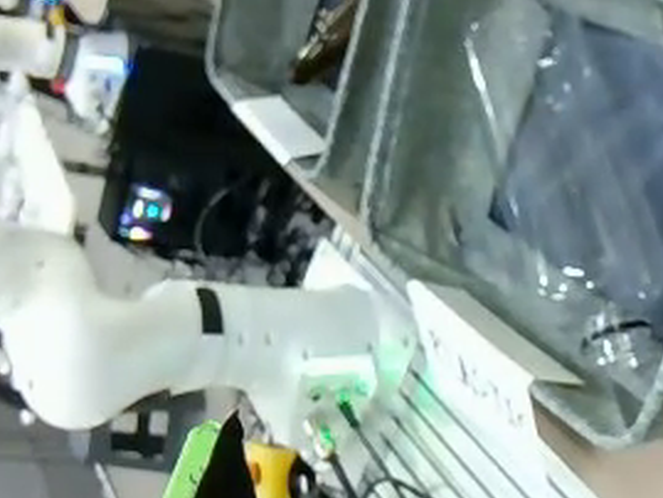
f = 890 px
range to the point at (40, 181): 220 centimetres.
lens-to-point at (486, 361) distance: 52 centimetres.
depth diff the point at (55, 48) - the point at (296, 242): -48 centimetres.
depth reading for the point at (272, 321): 96 centimetres.
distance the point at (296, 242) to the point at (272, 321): 143 centimetres.
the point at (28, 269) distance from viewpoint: 82 centimetres.
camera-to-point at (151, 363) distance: 89 centimetres.
